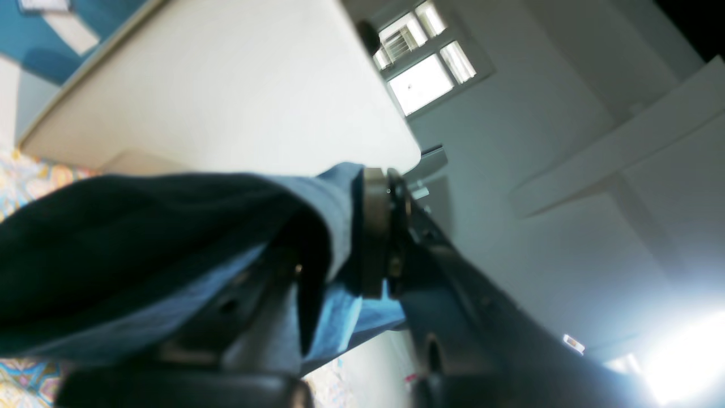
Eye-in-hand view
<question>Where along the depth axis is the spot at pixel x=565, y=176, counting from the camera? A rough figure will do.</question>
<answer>~1801 mm</answer>
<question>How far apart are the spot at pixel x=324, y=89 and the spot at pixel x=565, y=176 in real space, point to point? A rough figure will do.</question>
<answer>~1787 mm</answer>
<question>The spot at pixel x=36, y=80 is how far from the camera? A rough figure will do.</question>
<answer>~480 mm</answer>
